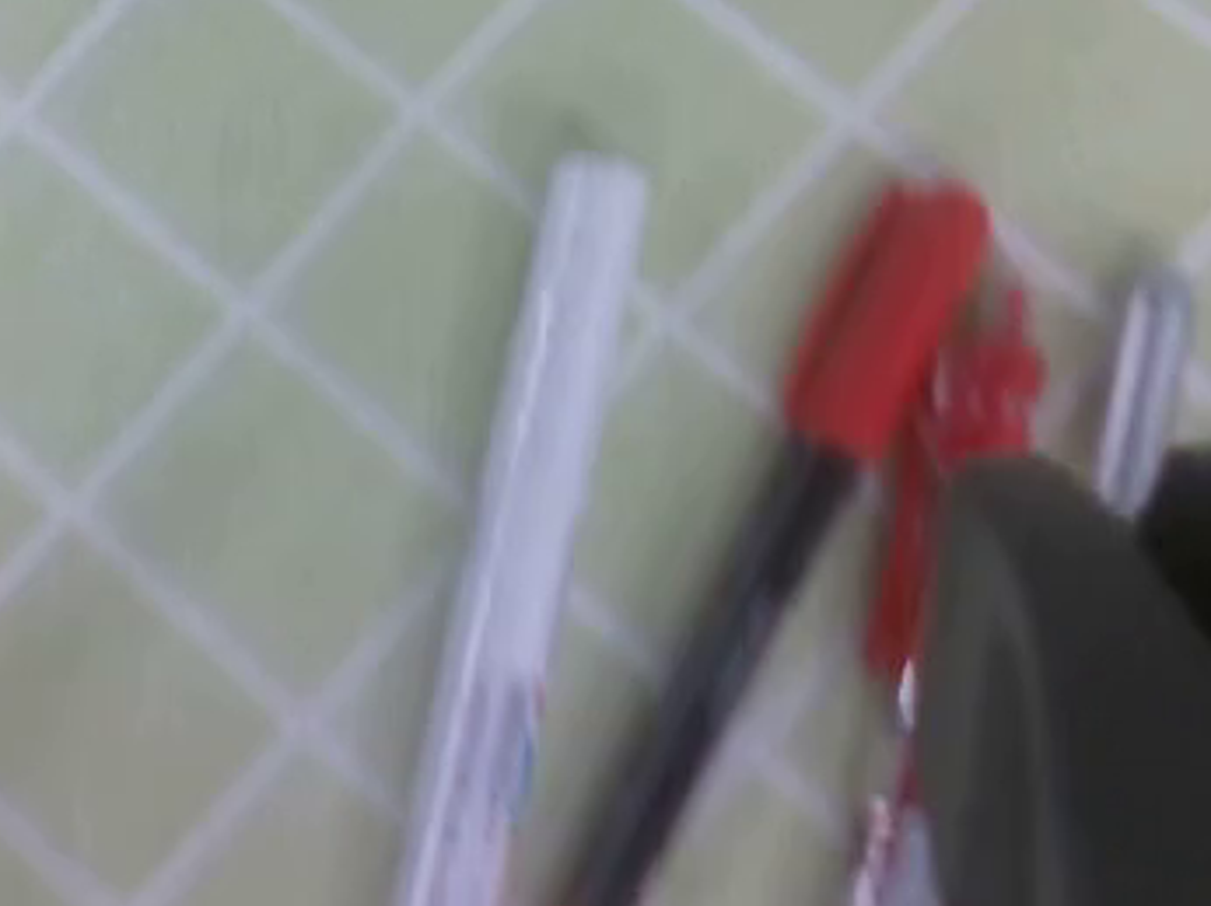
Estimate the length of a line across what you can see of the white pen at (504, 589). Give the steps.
Physical size: about 1.3 cm
Endpoints: (464, 582), (556, 600)
Apparent size = sqrt((556 - 464)^2 + (600 - 582)^2) = 94 px
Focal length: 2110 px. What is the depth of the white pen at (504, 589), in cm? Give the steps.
Distance from the camera = focal length * physical size / apparent size = 2110 * 1.3 / 94 = 29.2 cm
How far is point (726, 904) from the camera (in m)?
0.29
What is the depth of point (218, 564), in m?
0.31
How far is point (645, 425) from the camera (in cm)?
30.1
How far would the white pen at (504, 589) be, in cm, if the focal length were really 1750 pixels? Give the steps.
Distance from the camera = focal length * physical size / apparent size = 1750 * 1.3 / 94 = 24.2 cm
